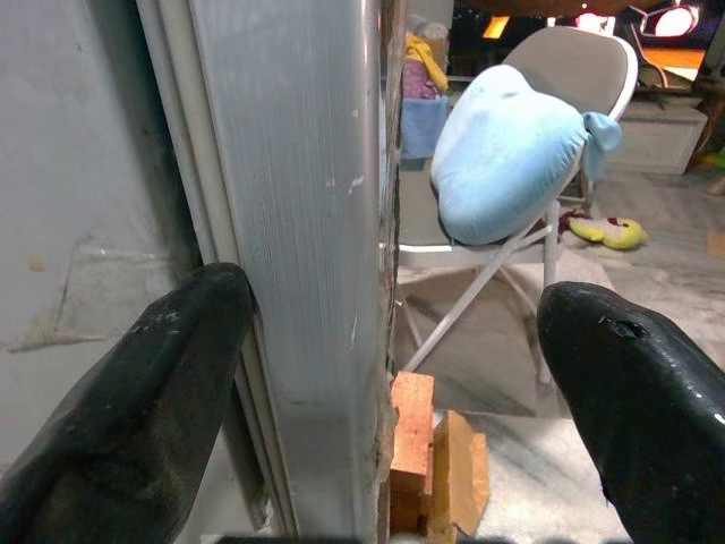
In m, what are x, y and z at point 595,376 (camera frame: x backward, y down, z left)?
(-0.079, 0.018, -0.039)

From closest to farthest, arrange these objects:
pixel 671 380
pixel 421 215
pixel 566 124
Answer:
1. pixel 671 380
2. pixel 566 124
3. pixel 421 215

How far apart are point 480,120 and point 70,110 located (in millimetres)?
892

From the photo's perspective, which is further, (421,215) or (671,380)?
(421,215)

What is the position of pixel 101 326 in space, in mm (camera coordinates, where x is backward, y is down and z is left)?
(-104, 12, 60)

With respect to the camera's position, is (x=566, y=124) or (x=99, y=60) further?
(x=566, y=124)

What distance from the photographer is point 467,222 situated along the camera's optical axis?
2.589ft

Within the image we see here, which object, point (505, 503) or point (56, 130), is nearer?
point (56, 130)

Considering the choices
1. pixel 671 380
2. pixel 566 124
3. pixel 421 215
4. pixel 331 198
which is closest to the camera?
pixel 671 380

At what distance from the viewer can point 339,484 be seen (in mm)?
142

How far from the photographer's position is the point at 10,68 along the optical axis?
7.8cm

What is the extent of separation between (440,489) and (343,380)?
79.2 cm

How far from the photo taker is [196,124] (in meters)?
0.082

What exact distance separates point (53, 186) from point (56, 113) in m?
0.014

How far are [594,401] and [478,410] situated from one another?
949mm

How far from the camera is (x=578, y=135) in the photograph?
71.7 cm

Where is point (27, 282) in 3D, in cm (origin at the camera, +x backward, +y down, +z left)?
(-9.6, 0.2, 7.1)

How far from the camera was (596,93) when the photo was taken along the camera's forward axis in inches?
30.28

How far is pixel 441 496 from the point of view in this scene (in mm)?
797

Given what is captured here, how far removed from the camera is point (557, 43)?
0.875 metres

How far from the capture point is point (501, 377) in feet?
3.359

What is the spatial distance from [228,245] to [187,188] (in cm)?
1.4

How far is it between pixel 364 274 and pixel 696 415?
6.3cm
